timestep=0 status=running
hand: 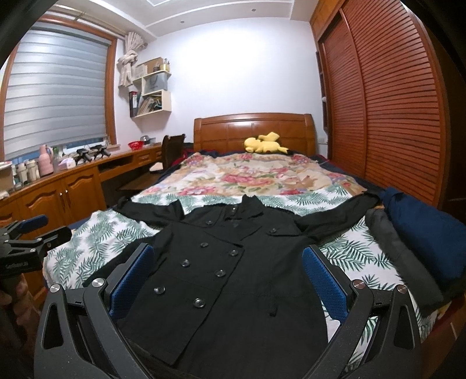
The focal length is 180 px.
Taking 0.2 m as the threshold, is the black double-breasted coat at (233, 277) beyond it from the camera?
yes
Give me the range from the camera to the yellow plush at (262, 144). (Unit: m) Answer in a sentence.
The depth is 1.86 m.
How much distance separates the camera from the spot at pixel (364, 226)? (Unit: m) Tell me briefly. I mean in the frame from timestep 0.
0.45 m, roughly.
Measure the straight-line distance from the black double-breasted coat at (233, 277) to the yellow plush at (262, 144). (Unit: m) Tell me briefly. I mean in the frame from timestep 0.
roughly 1.70 m
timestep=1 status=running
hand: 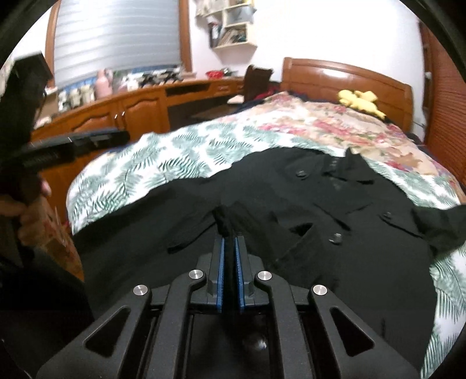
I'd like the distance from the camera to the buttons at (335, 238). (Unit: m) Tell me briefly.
Roughly 0.22 m.
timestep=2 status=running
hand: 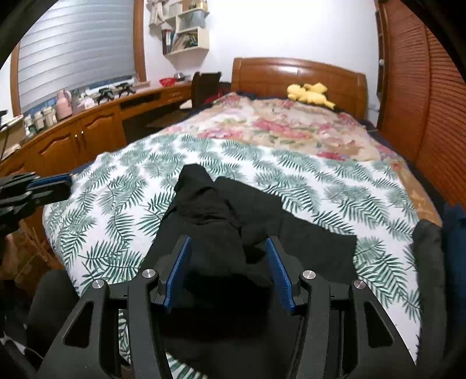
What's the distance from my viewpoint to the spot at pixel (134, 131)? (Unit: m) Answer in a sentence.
That's 1.39 m.
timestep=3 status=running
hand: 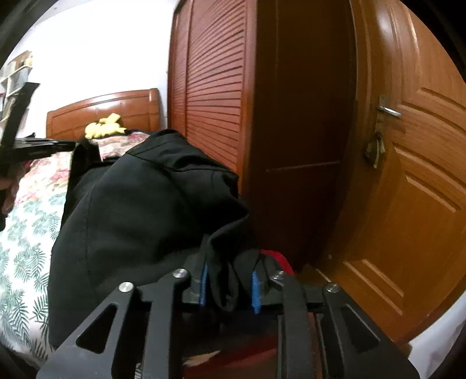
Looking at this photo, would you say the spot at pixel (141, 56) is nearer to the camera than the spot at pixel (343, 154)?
no
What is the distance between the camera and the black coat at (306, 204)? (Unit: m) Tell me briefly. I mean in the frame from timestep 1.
Approximately 0.30 m.
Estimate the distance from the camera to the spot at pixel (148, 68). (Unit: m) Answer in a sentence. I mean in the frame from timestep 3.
It's about 1.56 m away.
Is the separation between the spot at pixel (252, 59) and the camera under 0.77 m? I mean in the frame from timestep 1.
no
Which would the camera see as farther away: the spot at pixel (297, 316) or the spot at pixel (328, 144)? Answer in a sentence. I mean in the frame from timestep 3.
That's the spot at pixel (328, 144).
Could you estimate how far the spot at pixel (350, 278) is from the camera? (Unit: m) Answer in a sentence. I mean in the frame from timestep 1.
It's 0.16 m away.
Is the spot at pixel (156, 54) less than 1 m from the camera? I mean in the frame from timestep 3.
no
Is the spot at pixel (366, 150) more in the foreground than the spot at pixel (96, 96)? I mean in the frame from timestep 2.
yes
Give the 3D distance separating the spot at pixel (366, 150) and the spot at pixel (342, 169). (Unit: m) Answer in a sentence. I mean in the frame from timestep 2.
It's about 0.25 m.
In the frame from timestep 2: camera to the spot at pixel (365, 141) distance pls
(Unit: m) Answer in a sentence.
The camera is 0.68 m from the spot at pixel (365, 141).
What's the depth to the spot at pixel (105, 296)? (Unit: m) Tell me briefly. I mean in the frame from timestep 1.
Somewhere near 0.15 m.
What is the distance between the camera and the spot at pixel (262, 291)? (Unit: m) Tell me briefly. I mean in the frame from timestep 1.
Looks like 0.07 m.
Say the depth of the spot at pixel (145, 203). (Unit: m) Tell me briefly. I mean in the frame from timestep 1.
0.24 m or so.
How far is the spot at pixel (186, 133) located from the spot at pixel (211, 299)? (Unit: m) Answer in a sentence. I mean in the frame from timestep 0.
I'd say 2.25 m.
